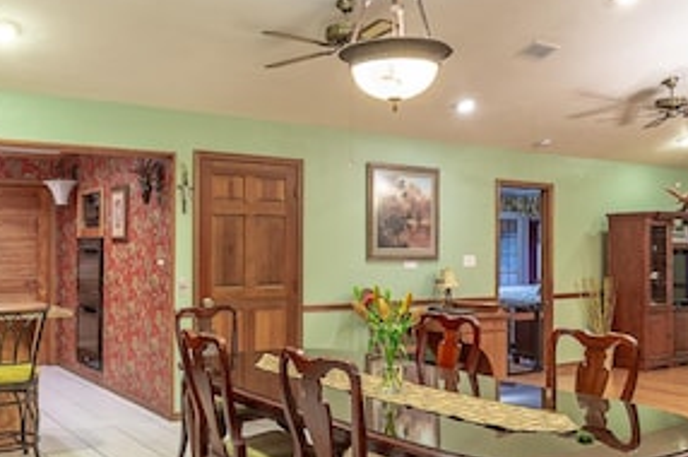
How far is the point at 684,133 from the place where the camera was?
27.8ft

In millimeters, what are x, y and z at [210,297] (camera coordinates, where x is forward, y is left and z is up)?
(5695, 1047, -534)

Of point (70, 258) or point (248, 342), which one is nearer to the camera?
point (248, 342)

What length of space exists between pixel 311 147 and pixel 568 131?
2800 millimetres

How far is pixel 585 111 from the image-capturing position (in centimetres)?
710

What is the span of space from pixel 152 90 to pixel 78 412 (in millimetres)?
2655

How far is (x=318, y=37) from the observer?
4.70m

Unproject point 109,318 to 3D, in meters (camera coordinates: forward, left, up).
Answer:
(6.77, 2.20, -0.84)

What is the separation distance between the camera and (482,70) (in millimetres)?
5771

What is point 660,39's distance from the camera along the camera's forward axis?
584 centimetres

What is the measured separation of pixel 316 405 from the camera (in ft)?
8.02

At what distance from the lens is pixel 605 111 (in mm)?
7207

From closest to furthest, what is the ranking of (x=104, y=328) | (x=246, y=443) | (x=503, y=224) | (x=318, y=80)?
(x=246, y=443) < (x=318, y=80) < (x=104, y=328) < (x=503, y=224)

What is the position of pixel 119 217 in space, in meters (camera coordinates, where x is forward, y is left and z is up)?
(6.52, 2.02, 0.09)

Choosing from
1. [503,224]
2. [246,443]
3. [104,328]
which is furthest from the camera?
[503,224]

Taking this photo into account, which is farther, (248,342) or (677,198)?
(677,198)

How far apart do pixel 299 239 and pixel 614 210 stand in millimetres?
4490

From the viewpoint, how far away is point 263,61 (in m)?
5.07

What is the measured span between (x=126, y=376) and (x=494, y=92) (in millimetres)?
3939

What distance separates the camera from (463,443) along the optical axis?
2345mm

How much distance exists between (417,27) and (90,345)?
4.57 meters

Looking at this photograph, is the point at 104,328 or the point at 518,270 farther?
the point at 518,270

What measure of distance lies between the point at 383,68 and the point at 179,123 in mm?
3288
